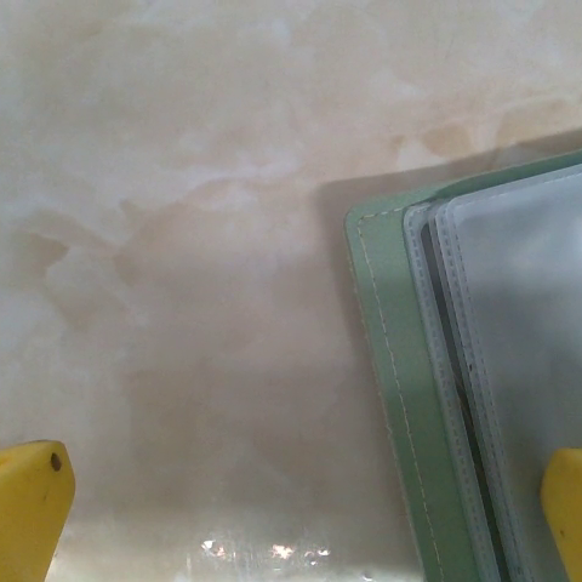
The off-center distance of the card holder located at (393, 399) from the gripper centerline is 2 centimeters to the right.
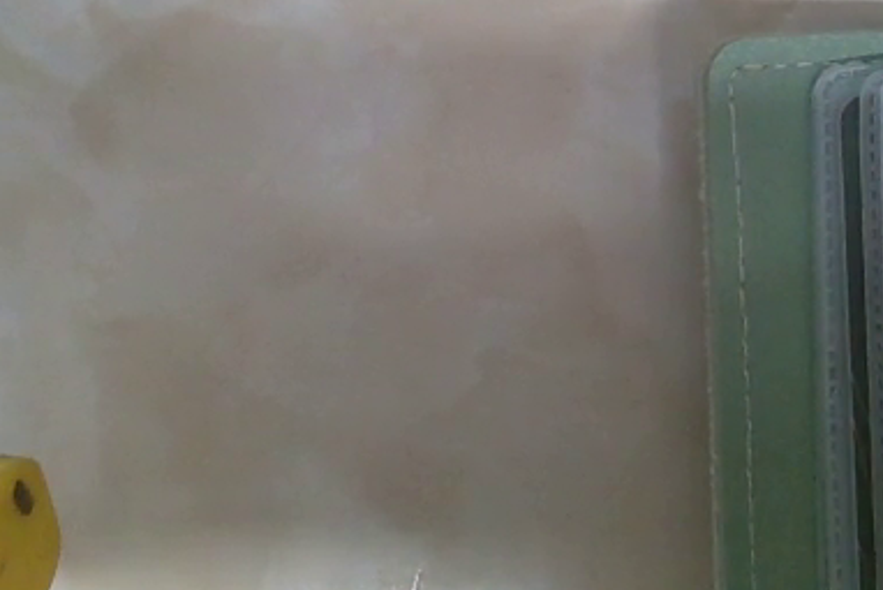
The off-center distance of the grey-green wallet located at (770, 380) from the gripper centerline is 3 centimeters to the right.
